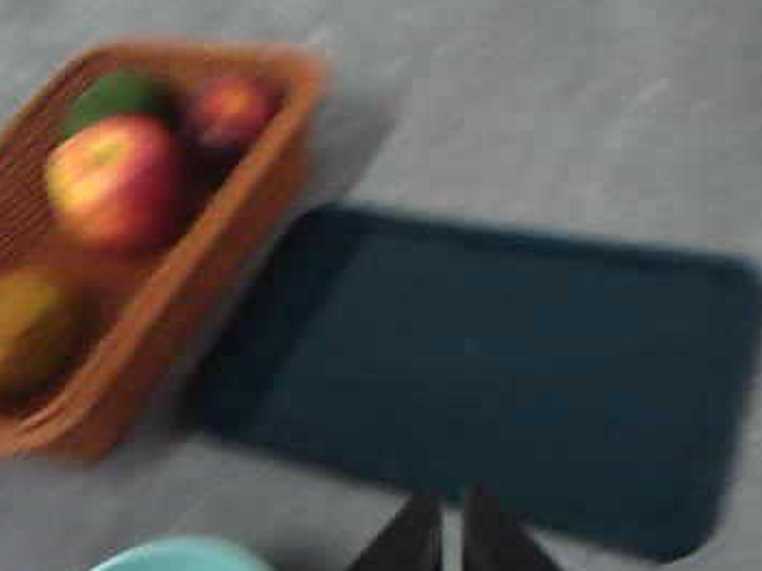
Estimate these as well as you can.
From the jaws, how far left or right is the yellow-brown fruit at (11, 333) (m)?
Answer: left by 0.216 m
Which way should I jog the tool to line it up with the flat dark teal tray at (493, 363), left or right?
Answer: right
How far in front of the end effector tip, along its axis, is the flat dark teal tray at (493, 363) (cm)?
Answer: 31.9 cm
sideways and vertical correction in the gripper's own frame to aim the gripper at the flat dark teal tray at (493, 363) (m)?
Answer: right by 0.022 m, then down by 0.133 m
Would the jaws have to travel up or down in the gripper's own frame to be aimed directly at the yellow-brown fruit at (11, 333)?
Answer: down
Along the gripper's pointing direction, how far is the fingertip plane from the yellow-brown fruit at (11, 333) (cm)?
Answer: 34.3 cm
